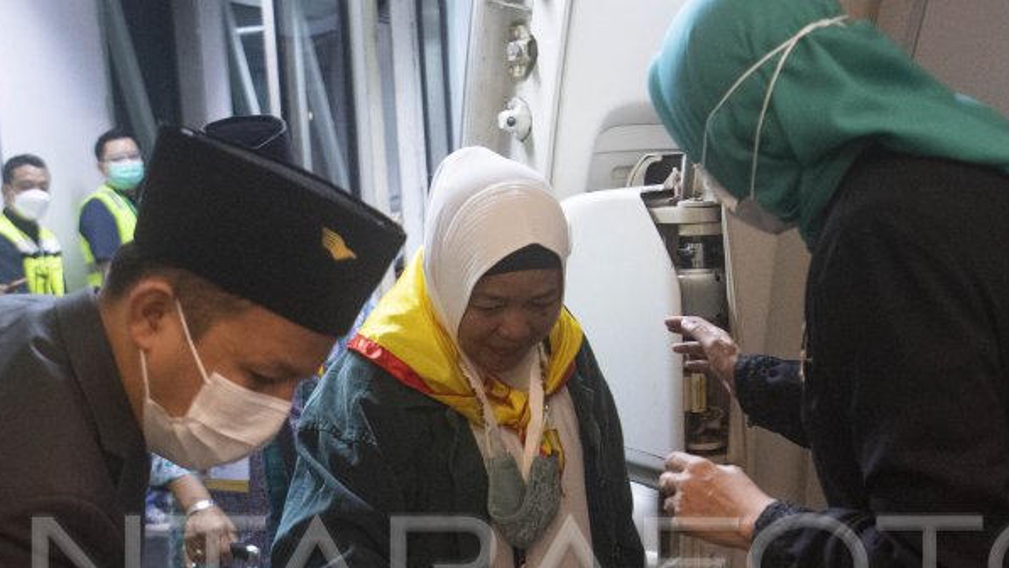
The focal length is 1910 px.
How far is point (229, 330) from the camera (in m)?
2.05
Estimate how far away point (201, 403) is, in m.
2.06
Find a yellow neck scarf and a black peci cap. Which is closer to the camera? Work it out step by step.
Yellow neck scarf: pixel (440, 355), depth ≈ 271.4 cm
Black peci cap: pixel (262, 229), depth ≈ 201.8 cm
Depths: 201.8 < 271.4
Closer: black peci cap
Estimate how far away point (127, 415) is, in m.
2.06
